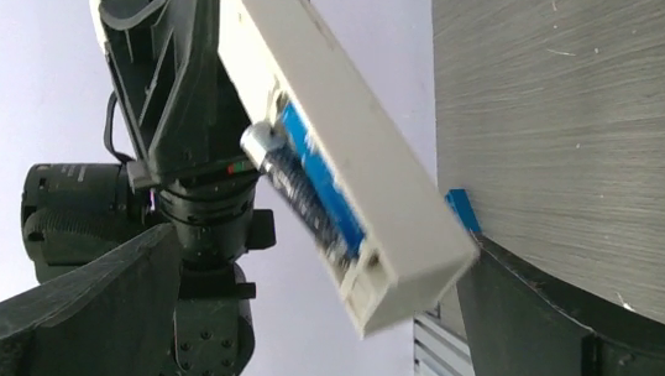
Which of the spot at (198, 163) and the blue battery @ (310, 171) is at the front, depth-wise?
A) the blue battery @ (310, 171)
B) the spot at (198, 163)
A)
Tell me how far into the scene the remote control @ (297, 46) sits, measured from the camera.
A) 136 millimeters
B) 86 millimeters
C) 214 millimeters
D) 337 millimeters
A)
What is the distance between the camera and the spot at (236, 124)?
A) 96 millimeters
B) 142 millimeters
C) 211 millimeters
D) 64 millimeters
C)
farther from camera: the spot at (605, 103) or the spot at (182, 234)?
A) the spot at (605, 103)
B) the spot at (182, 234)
A)
